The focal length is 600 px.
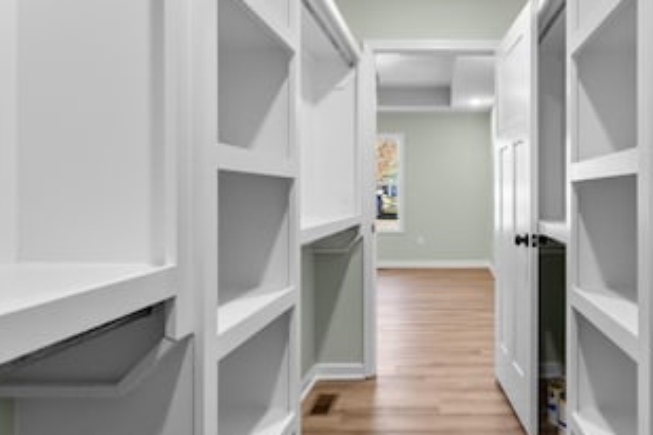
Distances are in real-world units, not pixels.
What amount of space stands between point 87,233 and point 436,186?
8.02 m

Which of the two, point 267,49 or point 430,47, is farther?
point 430,47

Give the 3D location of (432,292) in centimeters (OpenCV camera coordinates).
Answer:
(118, 81, 645)

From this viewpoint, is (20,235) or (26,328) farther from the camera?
(20,235)

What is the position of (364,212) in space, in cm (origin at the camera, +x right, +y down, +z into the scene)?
(23, -3, 335)

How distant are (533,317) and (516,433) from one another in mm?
502

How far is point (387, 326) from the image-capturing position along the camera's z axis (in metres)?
4.79

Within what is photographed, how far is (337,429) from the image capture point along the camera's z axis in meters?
2.68

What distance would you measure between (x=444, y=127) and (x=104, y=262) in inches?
318

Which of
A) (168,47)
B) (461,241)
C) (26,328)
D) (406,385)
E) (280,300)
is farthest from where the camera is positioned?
(461,241)

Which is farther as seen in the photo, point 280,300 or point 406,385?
point 406,385

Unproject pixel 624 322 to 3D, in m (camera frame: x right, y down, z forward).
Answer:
(0.65, 0.23, 1.22)

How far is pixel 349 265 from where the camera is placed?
348 cm

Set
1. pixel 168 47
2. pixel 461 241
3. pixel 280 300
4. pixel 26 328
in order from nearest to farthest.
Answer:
pixel 26 328
pixel 168 47
pixel 280 300
pixel 461 241

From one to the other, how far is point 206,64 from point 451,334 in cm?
362

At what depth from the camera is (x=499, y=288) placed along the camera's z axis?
317cm

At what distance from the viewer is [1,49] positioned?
3.63 feet

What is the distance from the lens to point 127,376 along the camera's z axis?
107 cm

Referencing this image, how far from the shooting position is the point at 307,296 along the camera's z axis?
342 cm

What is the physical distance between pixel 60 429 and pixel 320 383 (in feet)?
7.78

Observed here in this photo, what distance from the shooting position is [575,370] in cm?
167

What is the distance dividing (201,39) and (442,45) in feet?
8.22

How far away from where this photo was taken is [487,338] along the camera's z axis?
13.6 feet
